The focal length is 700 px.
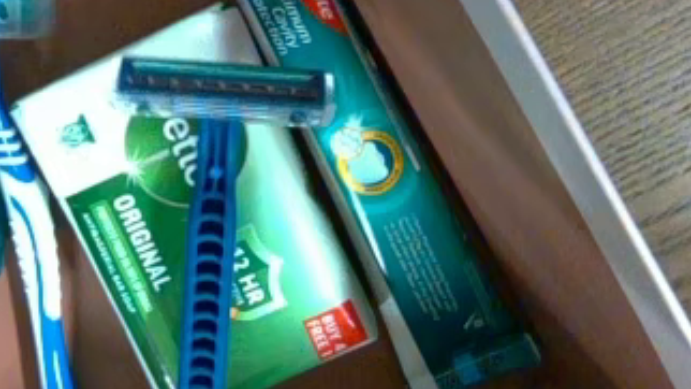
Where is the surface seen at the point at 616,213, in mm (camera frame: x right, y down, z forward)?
(36, 3, 103)

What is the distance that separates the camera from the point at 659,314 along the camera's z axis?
0.347 feet

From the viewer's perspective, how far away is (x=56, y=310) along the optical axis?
0.566ft

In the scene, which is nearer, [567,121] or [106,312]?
[567,121]

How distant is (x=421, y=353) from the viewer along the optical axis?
18.7cm

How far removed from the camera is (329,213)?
0.17m

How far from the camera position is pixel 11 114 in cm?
15.3

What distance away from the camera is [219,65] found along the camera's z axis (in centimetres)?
14.1

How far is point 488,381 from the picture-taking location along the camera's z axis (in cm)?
19.7

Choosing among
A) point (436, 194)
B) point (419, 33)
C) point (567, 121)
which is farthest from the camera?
point (436, 194)

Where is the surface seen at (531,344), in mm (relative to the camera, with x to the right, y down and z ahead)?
(47, 39, 191)

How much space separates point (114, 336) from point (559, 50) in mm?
139

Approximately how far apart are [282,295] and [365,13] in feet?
0.22

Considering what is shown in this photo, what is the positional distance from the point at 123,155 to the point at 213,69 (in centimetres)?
3.1

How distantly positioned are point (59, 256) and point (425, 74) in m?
0.11

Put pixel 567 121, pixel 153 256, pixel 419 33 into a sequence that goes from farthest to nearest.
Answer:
pixel 153 256 > pixel 419 33 > pixel 567 121

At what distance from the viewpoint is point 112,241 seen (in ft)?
0.51

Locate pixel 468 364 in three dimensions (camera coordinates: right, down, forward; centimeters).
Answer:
(3.1, 4.4, 19.0)

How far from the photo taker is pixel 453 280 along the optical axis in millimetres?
182

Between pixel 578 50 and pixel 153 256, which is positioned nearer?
pixel 153 256

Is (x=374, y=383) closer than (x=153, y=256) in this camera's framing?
No

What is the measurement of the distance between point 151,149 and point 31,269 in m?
0.05

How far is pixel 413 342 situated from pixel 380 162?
0.05 metres
